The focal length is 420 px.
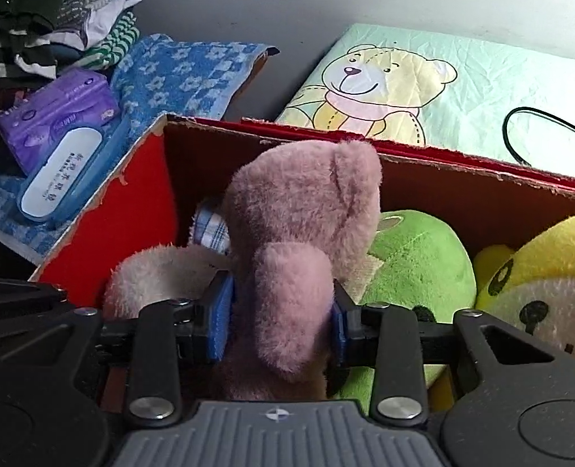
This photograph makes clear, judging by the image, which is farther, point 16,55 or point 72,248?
point 16,55

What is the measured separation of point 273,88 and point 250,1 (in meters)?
0.169

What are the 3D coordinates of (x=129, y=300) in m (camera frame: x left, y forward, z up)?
(0.074, 0.190, -0.033)

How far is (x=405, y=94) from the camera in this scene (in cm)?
42.9

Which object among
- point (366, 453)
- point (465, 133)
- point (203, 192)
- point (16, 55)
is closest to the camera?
point (366, 453)

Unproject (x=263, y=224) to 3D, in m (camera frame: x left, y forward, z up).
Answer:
(0.008, 0.135, 0.003)

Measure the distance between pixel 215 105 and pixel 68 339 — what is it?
449 millimetres

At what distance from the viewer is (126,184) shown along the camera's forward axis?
0.221 m

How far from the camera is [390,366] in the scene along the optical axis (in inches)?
2.87

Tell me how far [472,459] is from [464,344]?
3.5 centimetres

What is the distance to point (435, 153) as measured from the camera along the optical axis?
0.620ft

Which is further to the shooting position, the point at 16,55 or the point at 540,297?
the point at 16,55

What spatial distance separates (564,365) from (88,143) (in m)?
0.522

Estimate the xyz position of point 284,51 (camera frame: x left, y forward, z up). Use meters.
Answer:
(0.004, 0.653, 0.298)

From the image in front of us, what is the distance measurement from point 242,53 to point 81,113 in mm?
237

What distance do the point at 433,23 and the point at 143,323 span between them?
1.865ft

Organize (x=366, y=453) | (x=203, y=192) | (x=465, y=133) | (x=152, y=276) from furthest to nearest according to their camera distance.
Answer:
(x=465, y=133) → (x=203, y=192) → (x=152, y=276) → (x=366, y=453)

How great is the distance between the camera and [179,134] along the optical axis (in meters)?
0.239

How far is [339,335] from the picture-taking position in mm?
104

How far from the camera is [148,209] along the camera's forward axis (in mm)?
246

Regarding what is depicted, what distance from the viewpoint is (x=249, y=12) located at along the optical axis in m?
0.616

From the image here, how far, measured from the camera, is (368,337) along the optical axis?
97mm

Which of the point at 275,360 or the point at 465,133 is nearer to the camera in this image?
the point at 275,360
